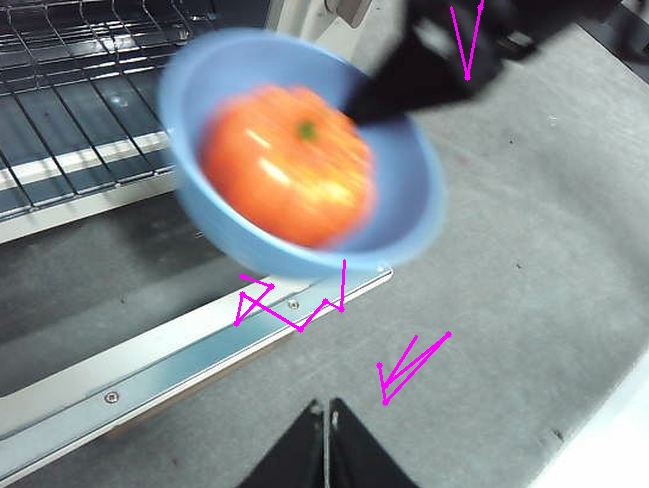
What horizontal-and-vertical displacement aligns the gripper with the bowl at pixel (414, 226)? 42 millimetres to the right and 4 millimetres up
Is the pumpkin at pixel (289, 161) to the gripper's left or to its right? left
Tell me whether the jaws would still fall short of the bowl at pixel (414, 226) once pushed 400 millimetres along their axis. no
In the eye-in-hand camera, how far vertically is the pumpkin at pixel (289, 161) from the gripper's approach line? 38 millimetres up
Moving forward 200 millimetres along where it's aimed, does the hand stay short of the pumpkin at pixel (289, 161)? no
